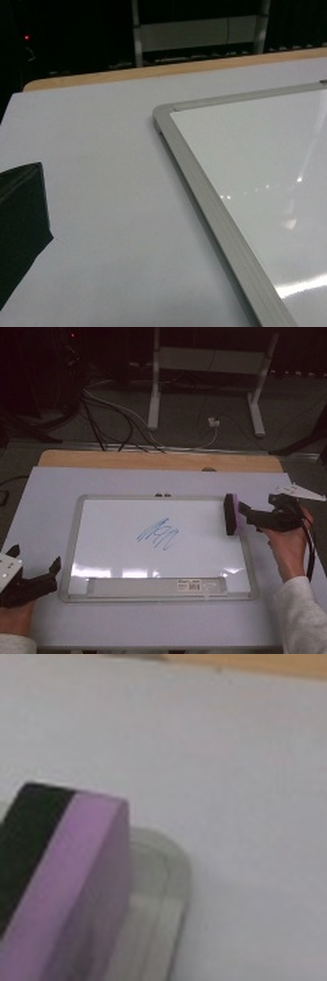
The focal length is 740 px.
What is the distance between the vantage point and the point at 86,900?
0.602 feet

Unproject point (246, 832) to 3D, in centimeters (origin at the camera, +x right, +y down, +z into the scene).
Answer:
(2.6, 0.5, 26.7)

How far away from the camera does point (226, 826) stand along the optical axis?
26.9 centimetres

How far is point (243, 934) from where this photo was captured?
0.239 m

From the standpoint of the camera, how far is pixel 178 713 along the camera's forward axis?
312mm

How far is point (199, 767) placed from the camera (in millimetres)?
289

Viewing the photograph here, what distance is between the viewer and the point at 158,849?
0.807 feet

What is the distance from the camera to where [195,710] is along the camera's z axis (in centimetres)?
31.3

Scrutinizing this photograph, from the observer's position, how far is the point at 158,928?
0.227 m

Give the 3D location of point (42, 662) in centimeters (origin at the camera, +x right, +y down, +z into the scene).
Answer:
(-5.5, -7.1, 33.6)

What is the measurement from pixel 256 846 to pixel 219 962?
1.88 inches

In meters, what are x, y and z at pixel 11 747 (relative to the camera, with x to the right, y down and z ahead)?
(-0.061, -0.028, 0.295)

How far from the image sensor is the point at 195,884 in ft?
0.824
